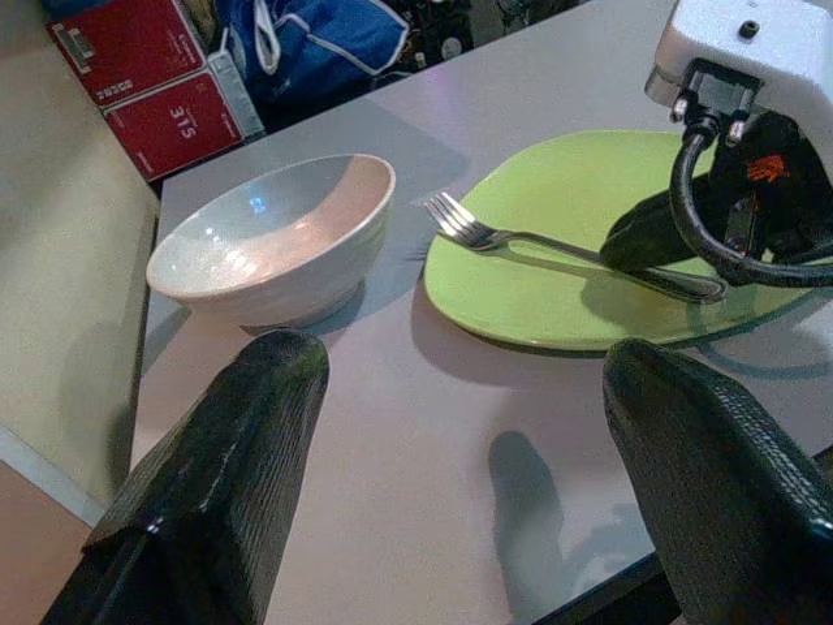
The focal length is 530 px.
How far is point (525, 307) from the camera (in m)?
0.28
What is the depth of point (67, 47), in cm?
63.8
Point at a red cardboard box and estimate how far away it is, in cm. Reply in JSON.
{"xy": [177, 124], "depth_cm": 71.6}
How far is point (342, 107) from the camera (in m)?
0.71
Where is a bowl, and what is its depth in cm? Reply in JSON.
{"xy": [276, 253], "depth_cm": 37.3}
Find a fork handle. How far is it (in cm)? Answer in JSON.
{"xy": [695, 289], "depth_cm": 25.2}
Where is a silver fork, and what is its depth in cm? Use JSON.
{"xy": [461, 227], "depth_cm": 34.4}
